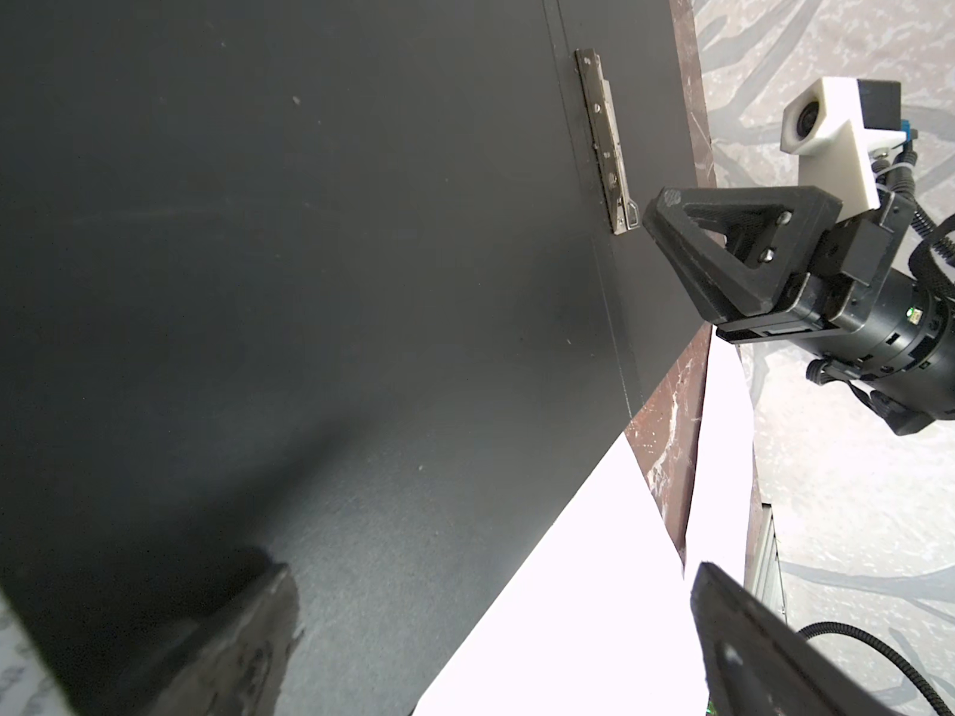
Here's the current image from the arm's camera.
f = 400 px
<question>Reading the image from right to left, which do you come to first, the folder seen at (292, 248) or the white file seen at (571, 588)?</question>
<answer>The white file.</answer>
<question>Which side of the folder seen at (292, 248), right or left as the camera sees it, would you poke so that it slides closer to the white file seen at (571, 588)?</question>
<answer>Left.</answer>
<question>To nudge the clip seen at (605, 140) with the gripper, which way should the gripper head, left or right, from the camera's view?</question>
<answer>Right.</answer>
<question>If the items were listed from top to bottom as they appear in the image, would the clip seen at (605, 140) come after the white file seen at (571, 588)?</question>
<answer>No.</answer>
